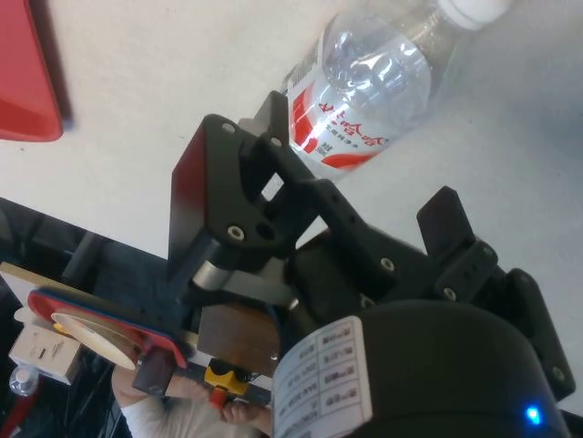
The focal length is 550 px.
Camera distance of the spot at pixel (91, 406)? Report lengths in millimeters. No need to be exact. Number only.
4011

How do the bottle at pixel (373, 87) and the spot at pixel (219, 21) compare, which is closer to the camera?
bottle at pixel (373, 87)

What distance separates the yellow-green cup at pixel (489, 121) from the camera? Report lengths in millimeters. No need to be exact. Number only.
not in this picture

